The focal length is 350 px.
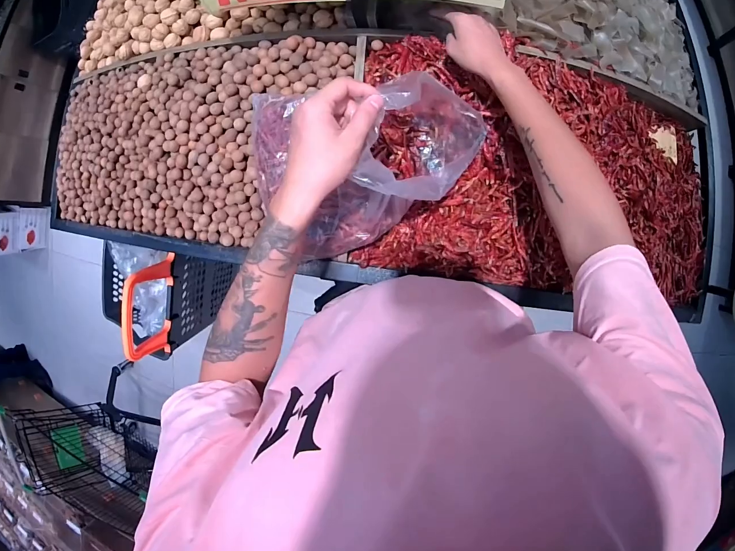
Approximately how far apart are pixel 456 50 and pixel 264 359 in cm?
45.4

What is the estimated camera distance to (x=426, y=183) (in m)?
0.387

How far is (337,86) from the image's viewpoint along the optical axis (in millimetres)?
281

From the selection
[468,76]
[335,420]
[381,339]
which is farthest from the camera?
[468,76]

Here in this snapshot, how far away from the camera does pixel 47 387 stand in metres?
1.887

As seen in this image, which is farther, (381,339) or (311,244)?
(311,244)

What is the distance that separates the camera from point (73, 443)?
96.5cm

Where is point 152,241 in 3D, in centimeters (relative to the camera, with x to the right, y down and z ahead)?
(-41.8, -6.0, 59.0)

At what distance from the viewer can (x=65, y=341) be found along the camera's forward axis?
171.9 cm

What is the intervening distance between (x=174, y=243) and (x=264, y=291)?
37.3cm

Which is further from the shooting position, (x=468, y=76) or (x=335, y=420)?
(x=468, y=76)

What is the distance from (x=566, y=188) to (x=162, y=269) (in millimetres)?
937

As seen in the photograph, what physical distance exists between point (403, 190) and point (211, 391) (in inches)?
11.19

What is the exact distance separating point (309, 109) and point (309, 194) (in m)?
0.076

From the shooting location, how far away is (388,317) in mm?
360

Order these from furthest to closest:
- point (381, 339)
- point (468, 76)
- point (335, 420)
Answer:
point (468, 76)
point (381, 339)
point (335, 420)

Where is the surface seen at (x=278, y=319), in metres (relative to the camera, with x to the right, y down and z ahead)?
(-0.094, 0.048, 0.362)

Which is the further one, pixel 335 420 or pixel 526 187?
pixel 526 187

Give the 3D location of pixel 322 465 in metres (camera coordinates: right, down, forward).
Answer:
(-0.024, 0.119, 0.194)

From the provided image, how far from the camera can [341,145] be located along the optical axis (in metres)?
0.290

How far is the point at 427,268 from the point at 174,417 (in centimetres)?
41.7

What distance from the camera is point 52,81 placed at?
121.1 centimetres

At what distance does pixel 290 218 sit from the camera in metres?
0.308
